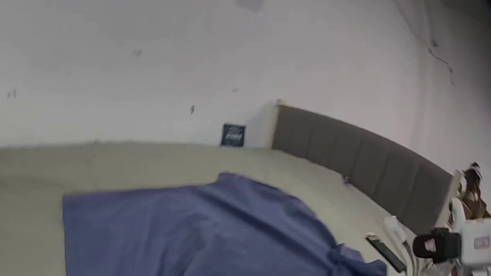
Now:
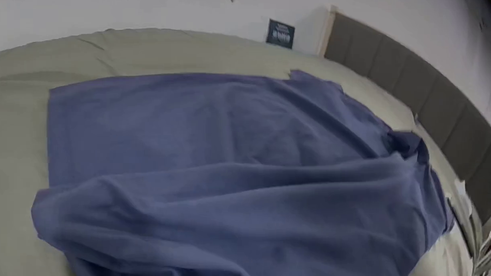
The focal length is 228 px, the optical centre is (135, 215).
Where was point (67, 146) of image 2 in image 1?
[75, 226]
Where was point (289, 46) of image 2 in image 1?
[241, 145]
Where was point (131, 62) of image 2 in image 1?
[109, 177]
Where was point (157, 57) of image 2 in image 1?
[126, 172]
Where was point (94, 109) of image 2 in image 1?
[87, 209]
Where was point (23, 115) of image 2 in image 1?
[47, 207]
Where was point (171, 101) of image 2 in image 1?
[127, 206]
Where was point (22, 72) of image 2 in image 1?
[39, 175]
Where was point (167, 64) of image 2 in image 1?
[132, 178]
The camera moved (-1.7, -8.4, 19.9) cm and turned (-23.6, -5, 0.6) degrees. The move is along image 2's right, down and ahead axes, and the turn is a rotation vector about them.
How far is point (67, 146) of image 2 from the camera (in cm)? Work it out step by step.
In image 1: (75, 226)
Lens distortion: small
Corrected for the turn = (75, 226) rotated by (23.6, 5, -0.6) degrees = (92, 129)
Disparity in x = 92 - 67 = 25 px
Pixels from centre = 92 - 135 = -43 px
Depth = (focal length * move right - pixels from centre * move ahead) / disparity = (228 * (-1.7) - (-43) * 19.9) / 25 = (-387.6 - (-855.7)) / 25 = 468.1 / 25 = 18.7 cm
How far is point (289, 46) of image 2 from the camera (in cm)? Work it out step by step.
In image 1: (241, 145)
Lens distortion: too large to triangulate
Estimated depth: about 79.1 cm
